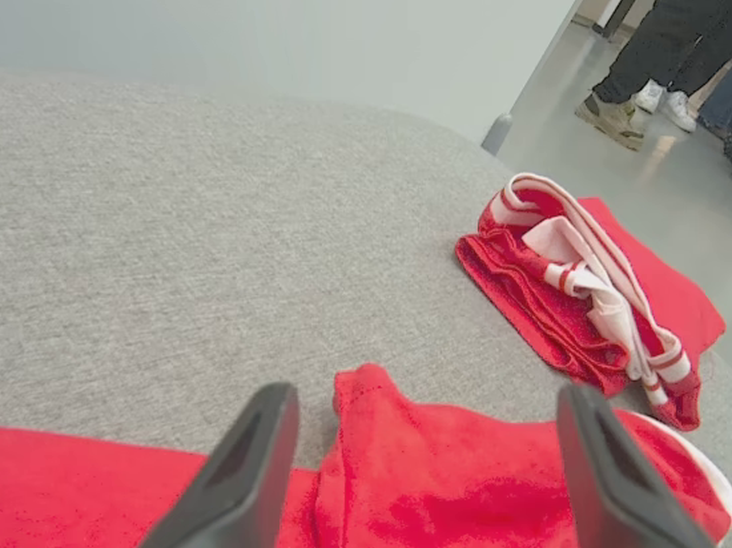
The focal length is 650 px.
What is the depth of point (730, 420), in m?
0.41
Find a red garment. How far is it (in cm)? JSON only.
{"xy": [616, 319], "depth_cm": 33.5}
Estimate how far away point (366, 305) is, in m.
0.29
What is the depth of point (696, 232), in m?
2.20
